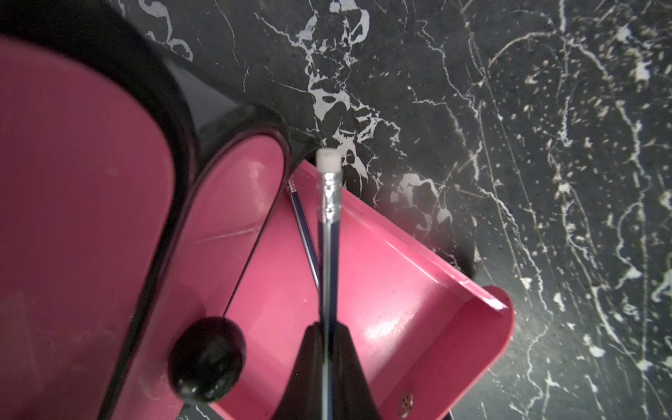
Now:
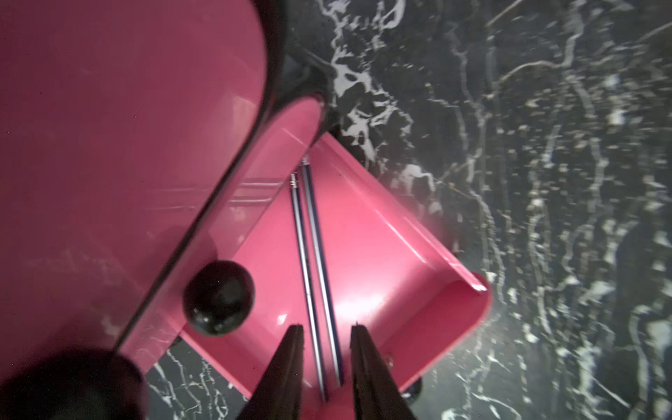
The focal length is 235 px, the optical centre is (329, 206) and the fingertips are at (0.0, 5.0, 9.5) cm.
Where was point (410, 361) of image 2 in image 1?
[433, 399]
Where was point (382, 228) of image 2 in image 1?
[382, 249]
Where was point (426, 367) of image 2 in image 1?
[453, 404]
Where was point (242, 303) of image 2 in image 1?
[231, 361]
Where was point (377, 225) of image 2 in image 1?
[377, 246]
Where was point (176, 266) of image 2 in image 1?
[144, 338]
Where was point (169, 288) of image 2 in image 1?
[143, 362]
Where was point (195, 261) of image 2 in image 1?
[173, 322]
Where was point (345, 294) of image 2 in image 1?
[354, 325]
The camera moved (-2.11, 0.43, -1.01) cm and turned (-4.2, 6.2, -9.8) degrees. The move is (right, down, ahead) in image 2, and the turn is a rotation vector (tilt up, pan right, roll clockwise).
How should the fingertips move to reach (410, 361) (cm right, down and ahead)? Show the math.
Same point in image 1: (433, 399)
Lens distortion: small, but non-square pixels can throw off triangulation
Depth: about 15.2 cm
Right of the camera: about 5.2 cm
Down from the camera: about 9.4 cm
Offset = (right, down, depth) - fingertips = (5.2, 9.4, 15.2) - (0.0, 5.0, 9.5) = (5.2, 4.4, 5.7) cm
Is that point where the fingertips would close? no
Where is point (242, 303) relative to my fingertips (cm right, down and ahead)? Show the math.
Same point in image 1: (231, 361)
Lens distortion: small
With the camera's turn undone = (231, 361) rotated by (4.2, -6.2, 9.8) degrees = (180, 324)
Disparity in x = 180 - 242 = -62 px
Pixels from centre = 180 - 329 = -149 px
Depth = (focal length * move right - pixels from centre * move ahead) / disparity = (235 * (-2.11) - (-149) * (-1.01)) / (-62) = (-495.85 - 150.49) / (-62) = -646.34 / (-62) = 10.4 cm
Right of the camera: about -3.9 cm
Down from the camera: about 4.0 cm
Offset = (right, down, depth) - fingertips = (-3.9, 4.0, 10.4) - (0.0, 5.0, 9.5) = (-3.9, -1.0, 0.9) cm
Is that point where the fingertips would close? maybe
